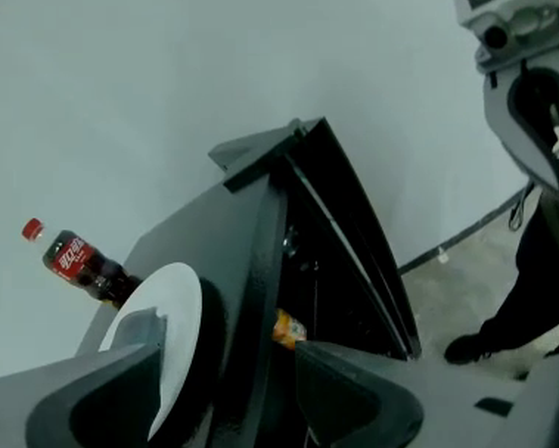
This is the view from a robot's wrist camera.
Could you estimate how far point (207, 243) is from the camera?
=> About 17.7 centimeters.
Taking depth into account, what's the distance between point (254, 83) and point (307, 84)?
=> About 12.9 centimeters.
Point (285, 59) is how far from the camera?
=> About 46.9 centimeters.
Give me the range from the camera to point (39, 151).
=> About 34.7 centimeters.
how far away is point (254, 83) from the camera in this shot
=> About 48.8 centimeters.
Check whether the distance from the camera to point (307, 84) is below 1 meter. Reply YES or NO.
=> YES.
